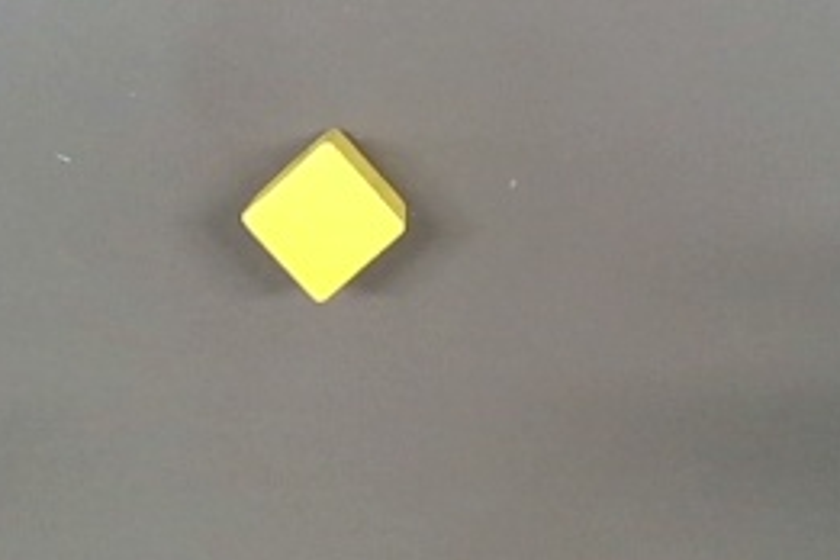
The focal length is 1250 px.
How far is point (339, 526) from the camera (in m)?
0.578
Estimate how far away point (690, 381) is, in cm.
56.8
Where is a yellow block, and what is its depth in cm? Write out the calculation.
Location: (329, 214)
Endpoints: (277, 261), (377, 171)
Size in the image = sqrt((377 - 277)**2 + (261 - 171)**2) = 135 px
True size ~ 5.5 cm
Distance = focal length * true size / size in the image = 1250 * 5.5 / 135 = 50.9 cm
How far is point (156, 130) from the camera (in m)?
0.551
